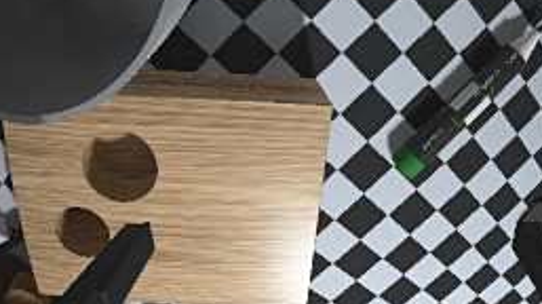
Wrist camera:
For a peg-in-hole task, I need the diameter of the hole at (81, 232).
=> Approx. 1.1 inches
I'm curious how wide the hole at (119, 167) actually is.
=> Approx. 1.4 inches
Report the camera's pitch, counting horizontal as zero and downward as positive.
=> Approx. 66 deg
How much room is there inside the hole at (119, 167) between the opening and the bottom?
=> Approx. 0.8 inches
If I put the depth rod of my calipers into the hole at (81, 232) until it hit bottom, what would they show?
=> Approx. 1.0 inches
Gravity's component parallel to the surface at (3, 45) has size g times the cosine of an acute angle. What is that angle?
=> Approx. 1 deg
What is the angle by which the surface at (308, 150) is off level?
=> Approx. 0 deg
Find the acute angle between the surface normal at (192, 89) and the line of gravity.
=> Approx. 89 deg
